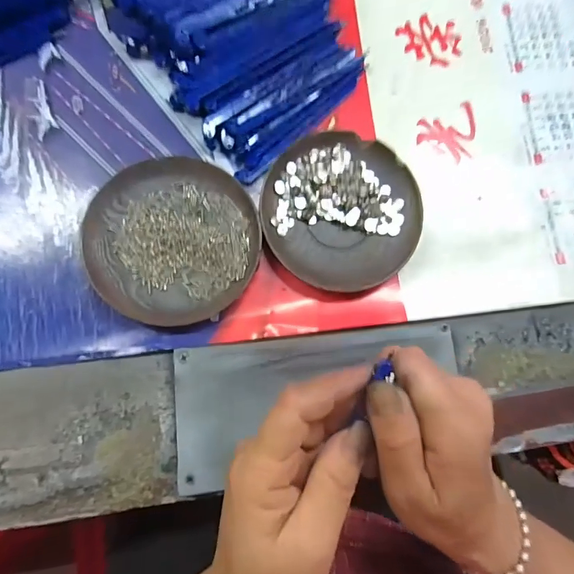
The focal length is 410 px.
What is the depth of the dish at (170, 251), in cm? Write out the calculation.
Opposite edges: (81, 241), (261, 241)
Actual span ≈ 12.6 cm
Apparent span = 261 − 81 = 180 px
Distance from the camera = focal length × actual span ÷ apparent span = 410 × 12.6 ÷ 180 = 28.7 cm
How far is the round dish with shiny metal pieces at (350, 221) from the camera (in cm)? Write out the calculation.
Opposite edges: (258, 211), (423, 211)
Actual span ≈ 12.0 cm
Apparent span = 423 − 258 = 165 px
Distance from the camera = focal length × actual span ÷ apparent span = 410 × 12.0 ÷ 165 = 29.8 cm
